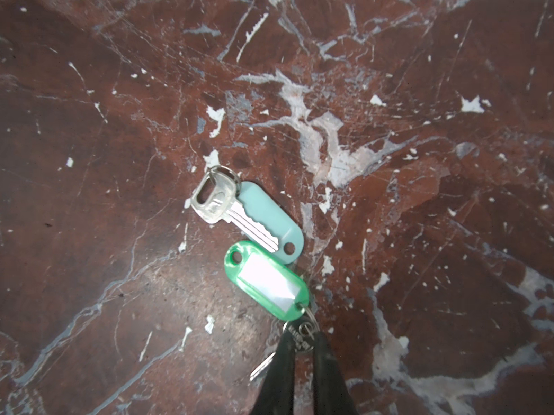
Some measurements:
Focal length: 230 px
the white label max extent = 0.03 m.
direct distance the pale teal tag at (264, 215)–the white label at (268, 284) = 0.03 m.
